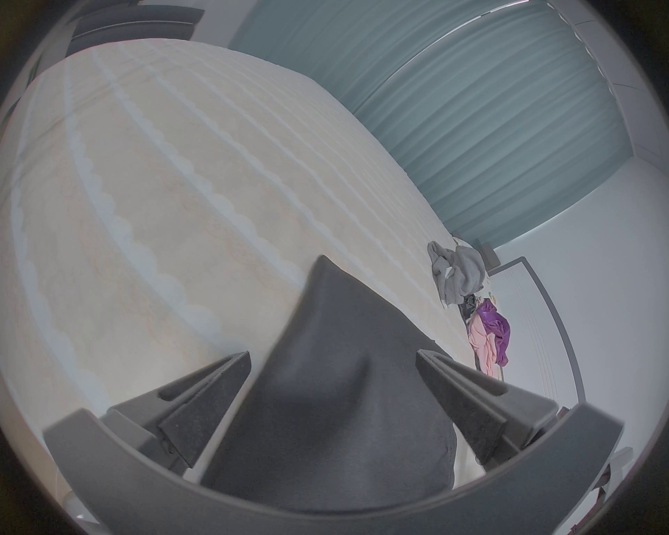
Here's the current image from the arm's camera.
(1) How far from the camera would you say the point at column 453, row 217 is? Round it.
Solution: 1.38 m, roughly.
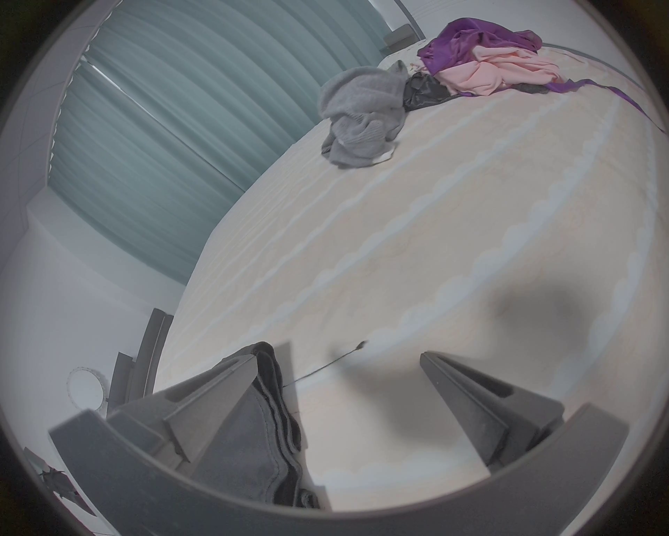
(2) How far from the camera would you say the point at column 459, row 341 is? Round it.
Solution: 0.08 m, roughly.
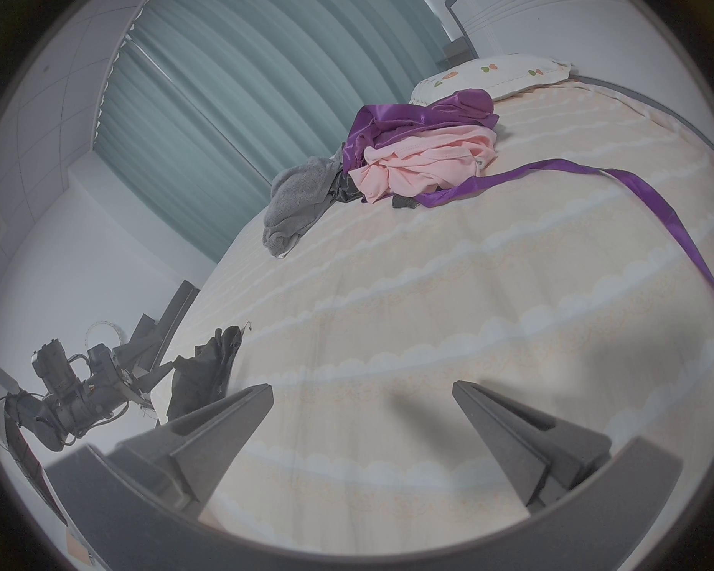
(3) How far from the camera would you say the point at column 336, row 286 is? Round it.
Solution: 0.23 m, roughly.
